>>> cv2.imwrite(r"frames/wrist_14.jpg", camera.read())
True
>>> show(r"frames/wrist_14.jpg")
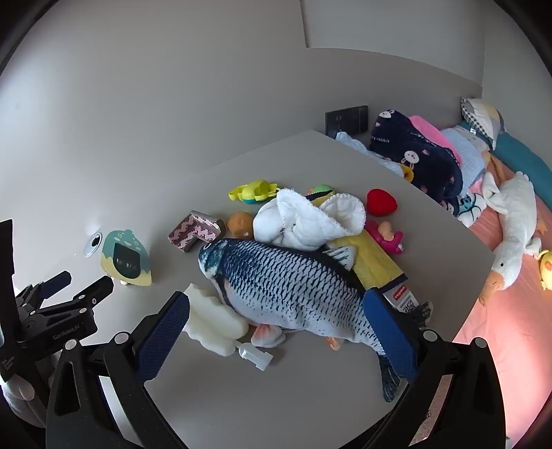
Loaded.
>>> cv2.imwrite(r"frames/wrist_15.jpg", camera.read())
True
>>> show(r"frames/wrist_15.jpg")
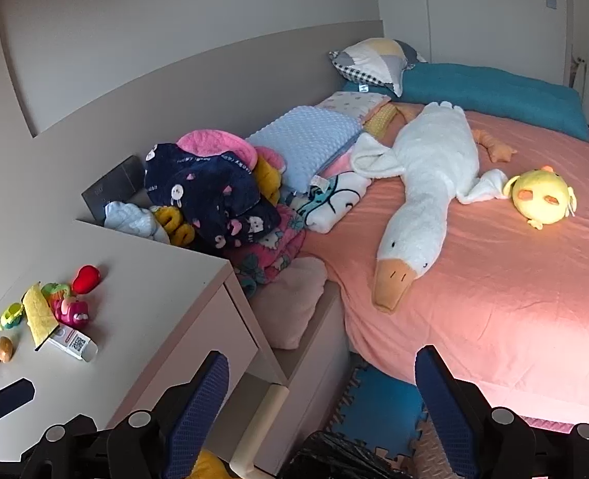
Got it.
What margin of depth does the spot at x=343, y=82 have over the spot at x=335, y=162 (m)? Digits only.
0.774
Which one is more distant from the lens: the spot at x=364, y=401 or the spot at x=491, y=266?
spot at x=364, y=401
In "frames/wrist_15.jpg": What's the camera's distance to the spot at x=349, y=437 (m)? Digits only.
0.817
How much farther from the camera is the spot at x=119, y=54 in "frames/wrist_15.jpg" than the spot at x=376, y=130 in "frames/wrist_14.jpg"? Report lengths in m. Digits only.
0.090
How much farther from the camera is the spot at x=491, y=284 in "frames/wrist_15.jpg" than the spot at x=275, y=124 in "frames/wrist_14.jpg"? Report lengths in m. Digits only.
0.157
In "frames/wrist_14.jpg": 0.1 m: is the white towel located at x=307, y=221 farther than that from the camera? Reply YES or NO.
YES
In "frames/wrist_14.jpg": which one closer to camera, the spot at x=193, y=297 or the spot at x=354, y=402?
spot at x=354, y=402
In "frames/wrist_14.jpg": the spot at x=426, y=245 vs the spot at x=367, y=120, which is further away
spot at x=367, y=120
